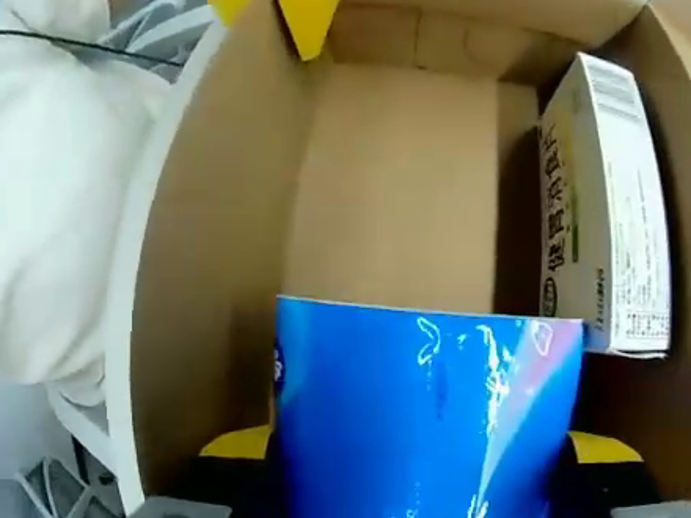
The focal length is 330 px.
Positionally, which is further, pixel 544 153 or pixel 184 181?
pixel 544 153

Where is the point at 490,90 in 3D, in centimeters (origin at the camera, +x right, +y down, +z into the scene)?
(7.6, -9.7, 15.5)

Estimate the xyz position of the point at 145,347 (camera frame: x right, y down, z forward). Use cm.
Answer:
(-5.2, 2.1, 7.1)

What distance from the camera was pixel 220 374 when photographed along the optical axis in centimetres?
10.5

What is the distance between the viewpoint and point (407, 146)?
0.155 meters

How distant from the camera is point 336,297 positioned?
0.146 metres

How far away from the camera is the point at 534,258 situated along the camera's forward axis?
135mm

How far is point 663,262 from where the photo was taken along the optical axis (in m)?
0.067

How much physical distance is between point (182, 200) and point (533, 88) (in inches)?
7.21

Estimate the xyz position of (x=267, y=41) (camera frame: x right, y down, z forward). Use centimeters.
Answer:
(-3.3, -8.1, 10.2)

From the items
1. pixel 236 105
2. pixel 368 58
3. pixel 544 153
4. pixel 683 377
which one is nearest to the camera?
pixel 683 377

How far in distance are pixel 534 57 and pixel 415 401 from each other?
169 millimetres

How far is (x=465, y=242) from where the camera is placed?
142 millimetres

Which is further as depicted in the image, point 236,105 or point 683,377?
point 236,105

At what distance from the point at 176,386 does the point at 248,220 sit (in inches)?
2.51

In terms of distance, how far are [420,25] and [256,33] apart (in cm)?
8.3

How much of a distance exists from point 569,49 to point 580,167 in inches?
2.98

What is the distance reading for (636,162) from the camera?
2.95 inches

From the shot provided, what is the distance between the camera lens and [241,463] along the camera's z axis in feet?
0.252

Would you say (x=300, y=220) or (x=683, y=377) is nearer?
(x=683, y=377)

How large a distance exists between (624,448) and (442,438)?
61 mm

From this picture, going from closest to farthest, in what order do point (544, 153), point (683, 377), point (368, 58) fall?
point (683, 377) < point (544, 153) < point (368, 58)

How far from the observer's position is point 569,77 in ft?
0.323
